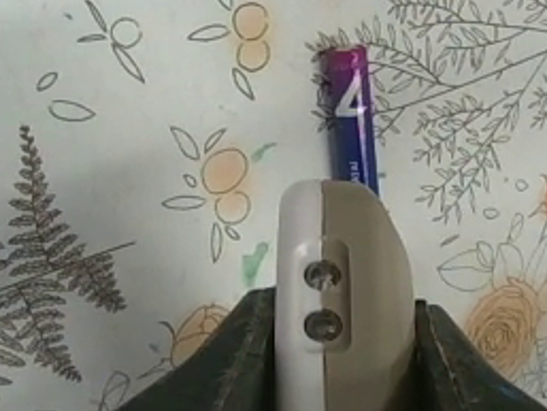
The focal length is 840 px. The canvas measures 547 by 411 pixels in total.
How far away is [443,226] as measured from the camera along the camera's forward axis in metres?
0.254

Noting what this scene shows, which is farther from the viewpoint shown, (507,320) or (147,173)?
(507,320)

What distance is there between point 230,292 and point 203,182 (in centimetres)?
3.1

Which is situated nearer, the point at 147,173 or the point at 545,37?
the point at 147,173

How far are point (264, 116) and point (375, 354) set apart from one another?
0.105 meters

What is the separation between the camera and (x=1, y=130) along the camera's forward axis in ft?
0.583

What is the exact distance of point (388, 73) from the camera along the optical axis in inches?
9.00

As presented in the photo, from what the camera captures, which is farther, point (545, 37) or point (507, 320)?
point (507, 320)

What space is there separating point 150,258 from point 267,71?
54mm

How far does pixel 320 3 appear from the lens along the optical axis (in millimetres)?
211

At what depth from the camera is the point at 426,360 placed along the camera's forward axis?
0.367 ft

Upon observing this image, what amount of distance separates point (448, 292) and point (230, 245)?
0.275ft

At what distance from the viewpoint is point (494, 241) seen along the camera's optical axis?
0.269 meters

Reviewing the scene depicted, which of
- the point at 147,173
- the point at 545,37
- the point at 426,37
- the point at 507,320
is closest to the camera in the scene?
the point at 147,173

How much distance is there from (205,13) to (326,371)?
107mm

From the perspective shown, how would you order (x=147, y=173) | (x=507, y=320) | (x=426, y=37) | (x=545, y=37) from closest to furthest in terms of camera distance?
(x=147, y=173) → (x=426, y=37) → (x=545, y=37) → (x=507, y=320)

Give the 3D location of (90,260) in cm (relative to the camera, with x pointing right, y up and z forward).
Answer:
(-4.1, -1.3, 19.5)

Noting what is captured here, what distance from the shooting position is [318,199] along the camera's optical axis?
0.412 ft

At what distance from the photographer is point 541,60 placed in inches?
10.24

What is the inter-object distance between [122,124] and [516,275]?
152 mm

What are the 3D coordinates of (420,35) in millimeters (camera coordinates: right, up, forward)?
(41, 47, 231)

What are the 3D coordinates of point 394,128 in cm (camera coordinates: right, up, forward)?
(3.5, 2.2, 23.4)

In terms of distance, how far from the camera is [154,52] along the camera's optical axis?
0.628ft
